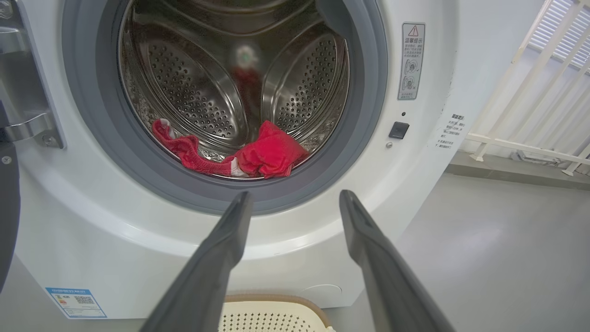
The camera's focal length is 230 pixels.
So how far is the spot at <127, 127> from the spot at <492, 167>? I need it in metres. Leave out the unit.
1.858

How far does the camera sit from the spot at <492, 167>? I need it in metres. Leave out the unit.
1.398

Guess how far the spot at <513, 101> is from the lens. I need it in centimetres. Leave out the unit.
130.5

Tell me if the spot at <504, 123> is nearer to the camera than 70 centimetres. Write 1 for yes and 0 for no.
0

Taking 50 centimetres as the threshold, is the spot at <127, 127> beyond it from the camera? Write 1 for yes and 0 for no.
0

